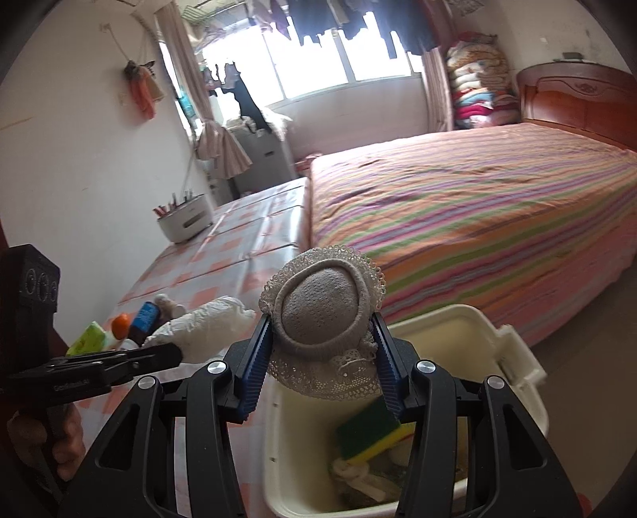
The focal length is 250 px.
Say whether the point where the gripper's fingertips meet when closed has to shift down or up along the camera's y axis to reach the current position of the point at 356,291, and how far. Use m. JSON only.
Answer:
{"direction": "up", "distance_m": 0.022}

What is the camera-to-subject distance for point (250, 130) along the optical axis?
69.36 inches

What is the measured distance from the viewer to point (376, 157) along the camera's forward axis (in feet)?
3.19

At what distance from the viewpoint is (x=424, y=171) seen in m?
0.61

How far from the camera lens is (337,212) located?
53.8cm

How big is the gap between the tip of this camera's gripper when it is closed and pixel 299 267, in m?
0.04

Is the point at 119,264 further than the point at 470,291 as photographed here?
Yes

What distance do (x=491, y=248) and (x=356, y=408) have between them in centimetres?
30.3

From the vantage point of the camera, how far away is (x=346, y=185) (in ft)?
2.35

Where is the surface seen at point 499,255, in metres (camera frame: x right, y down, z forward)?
(0.283, -0.010, 0.312)

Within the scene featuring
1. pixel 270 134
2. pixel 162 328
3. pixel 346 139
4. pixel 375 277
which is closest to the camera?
pixel 375 277

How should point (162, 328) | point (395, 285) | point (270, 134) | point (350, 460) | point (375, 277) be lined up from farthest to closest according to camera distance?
1. point (270, 134)
2. point (395, 285)
3. point (350, 460)
4. point (162, 328)
5. point (375, 277)

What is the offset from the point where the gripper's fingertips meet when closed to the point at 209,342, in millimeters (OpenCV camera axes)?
(-89, 28, 45)

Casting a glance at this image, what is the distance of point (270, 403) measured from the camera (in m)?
0.19

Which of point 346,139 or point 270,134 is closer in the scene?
point 270,134

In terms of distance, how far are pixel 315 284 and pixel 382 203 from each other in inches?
16.65

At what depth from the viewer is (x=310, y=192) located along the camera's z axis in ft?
2.86

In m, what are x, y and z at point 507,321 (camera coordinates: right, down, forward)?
(0.358, 0.116, 0.359)

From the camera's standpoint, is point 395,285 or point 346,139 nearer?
point 395,285

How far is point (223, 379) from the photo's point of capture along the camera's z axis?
0.236 ft

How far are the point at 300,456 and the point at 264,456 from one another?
0.06m

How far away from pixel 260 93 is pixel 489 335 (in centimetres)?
291.9

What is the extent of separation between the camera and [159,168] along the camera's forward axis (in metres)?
1.09

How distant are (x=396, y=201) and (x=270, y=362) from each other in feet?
1.48

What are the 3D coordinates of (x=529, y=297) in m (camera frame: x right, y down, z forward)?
(0.409, 0.070, 0.344)

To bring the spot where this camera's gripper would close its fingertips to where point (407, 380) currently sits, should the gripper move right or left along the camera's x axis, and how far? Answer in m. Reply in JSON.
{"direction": "right", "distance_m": 0.029}

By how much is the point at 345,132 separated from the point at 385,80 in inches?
32.32
